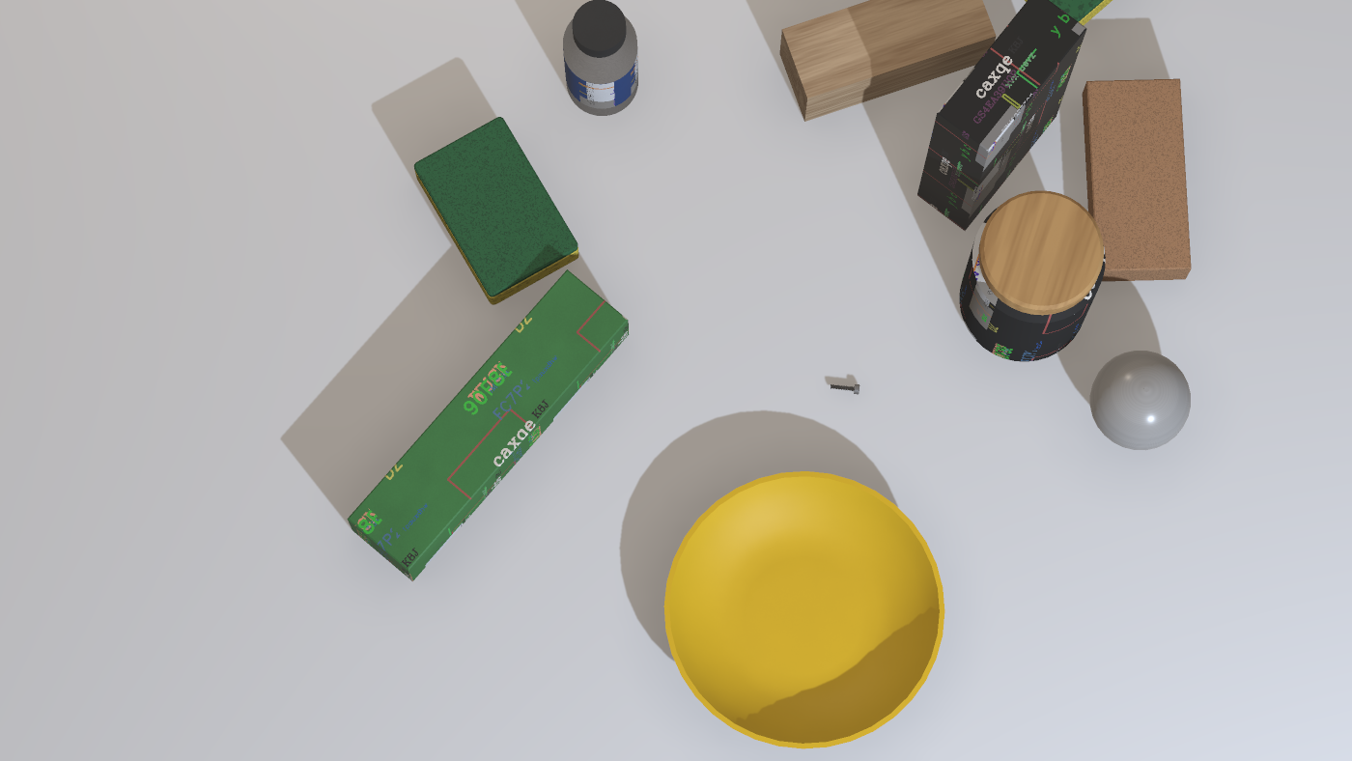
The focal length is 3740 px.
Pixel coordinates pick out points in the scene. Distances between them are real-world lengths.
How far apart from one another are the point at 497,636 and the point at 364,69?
1.132ft

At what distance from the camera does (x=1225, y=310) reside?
7.082ft

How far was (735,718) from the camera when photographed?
2.08 metres

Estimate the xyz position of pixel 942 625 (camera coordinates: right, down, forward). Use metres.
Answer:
(0.149, 0.137, 2.090)

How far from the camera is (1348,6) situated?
7.215 ft

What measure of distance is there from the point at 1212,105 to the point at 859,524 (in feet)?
1.07

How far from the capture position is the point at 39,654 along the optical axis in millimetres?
2113

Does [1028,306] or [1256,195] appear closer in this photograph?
[1028,306]

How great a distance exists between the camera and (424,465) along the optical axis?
2.10 metres

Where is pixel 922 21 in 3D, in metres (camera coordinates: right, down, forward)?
(0.142, -0.206, 2.148)

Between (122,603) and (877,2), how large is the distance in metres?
0.55

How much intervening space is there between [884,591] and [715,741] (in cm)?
12.8

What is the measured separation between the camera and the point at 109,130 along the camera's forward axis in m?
2.18

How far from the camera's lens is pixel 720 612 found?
211.4 centimetres

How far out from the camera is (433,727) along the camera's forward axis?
2105 mm
